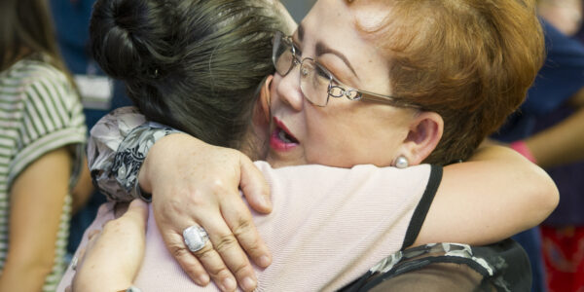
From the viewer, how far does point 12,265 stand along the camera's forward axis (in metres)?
2.04

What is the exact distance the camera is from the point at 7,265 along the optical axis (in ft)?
6.73

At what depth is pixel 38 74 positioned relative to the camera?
2240mm

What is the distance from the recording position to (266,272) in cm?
118

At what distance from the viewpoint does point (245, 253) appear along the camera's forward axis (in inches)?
46.9

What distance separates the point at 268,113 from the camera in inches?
58.4

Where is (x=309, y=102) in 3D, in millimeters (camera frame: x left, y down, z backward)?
(-39, -100, -1374)

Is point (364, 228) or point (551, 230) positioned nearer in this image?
point (364, 228)

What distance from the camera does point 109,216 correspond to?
1.56 metres

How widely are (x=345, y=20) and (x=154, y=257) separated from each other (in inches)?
25.8

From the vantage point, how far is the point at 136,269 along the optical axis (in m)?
1.21

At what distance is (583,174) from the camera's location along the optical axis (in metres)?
2.95

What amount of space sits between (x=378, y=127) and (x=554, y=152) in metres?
1.45

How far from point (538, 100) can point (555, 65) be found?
6.3 inches

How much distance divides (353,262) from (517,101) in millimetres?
623

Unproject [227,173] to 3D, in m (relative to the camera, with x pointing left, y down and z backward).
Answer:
(0.13, 0.06, -1.21)

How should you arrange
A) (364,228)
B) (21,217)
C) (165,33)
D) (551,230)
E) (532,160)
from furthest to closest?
(551,230)
(532,160)
(21,217)
(165,33)
(364,228)

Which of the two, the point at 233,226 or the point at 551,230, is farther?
the point at 551,230

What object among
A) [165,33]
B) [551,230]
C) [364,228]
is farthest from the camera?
[551,230]

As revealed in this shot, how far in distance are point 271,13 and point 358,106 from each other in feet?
1.21

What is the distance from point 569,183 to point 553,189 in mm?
1798

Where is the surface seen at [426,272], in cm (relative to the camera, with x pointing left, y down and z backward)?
(-26, 24, -113)

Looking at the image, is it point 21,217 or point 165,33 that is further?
point 21,217
